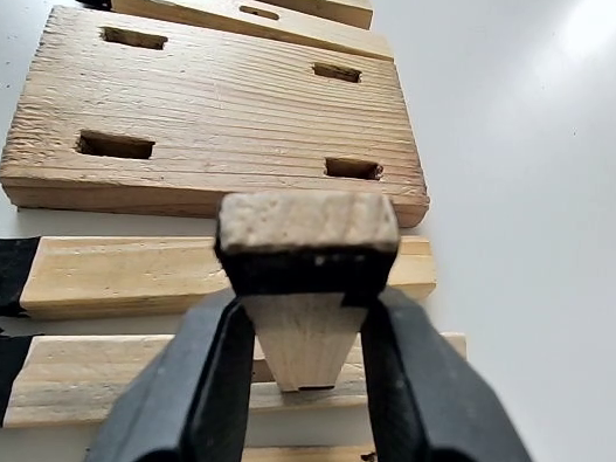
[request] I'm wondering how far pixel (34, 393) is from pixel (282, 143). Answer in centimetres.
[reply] 14.9 centimetres
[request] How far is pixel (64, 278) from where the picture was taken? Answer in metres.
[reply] 0.143 metres
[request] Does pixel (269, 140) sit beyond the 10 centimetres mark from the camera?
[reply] Yes
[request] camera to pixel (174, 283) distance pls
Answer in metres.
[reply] 0.146 metres
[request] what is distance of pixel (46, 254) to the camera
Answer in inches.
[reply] 5.8 inches
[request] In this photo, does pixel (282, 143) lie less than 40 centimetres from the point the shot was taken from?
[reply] Yes
